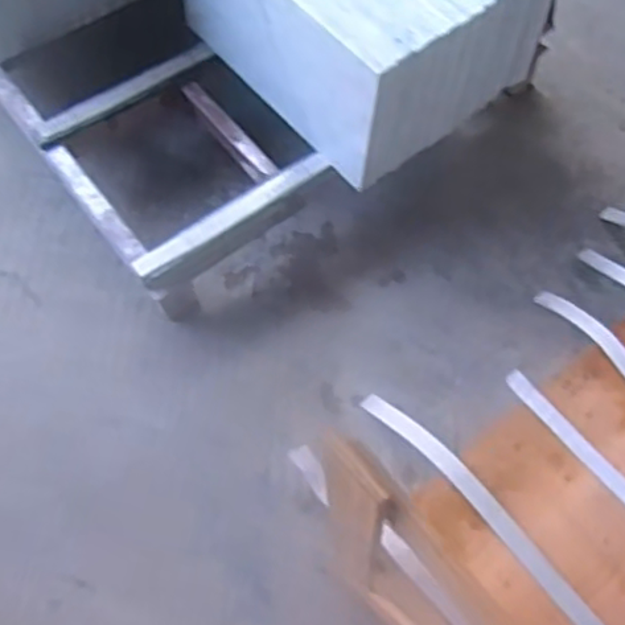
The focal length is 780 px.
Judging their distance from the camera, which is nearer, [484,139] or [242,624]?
[242,624]

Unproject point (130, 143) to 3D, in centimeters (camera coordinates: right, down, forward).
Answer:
(-40.9, -38.3, 178.6)

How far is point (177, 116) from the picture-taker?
1803mm

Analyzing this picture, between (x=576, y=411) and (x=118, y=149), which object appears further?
(x=118, y=149)

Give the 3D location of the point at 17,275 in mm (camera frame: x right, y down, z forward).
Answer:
(-644, -83, 1768)

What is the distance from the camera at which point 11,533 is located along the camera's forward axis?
152.3 cm

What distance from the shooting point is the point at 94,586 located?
145.7 centimetres

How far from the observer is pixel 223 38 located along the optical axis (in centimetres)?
170.4

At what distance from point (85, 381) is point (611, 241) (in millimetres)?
1177

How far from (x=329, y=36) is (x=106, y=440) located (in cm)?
87.3

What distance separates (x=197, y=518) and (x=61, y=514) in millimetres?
250

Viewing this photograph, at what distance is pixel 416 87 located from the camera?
4.727 feet

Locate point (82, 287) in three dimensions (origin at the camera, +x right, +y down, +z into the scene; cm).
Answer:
(-49.5, -5.6, 173.3)

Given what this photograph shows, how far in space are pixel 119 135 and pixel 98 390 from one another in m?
0.581

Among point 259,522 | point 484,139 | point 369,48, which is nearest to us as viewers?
point 369,48

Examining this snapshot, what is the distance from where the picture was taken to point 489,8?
138.8 cm

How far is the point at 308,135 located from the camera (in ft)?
5.353

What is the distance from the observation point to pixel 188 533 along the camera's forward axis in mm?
1509

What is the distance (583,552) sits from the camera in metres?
1.334

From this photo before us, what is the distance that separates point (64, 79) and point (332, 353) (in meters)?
0.945

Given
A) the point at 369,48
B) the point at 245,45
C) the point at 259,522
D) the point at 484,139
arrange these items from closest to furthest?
the point at 369,48 < the point at 259,522 < the point at 245,45 < the point at 484,139

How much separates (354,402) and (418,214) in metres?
0.468

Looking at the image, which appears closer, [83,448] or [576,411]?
[576,411]
